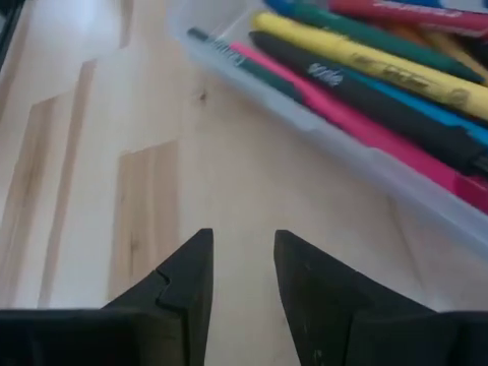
The alignment correction needed for the pink pen @ (x=471, y=188) in the gripper frame is 62 mm to the right and 22 mm up.
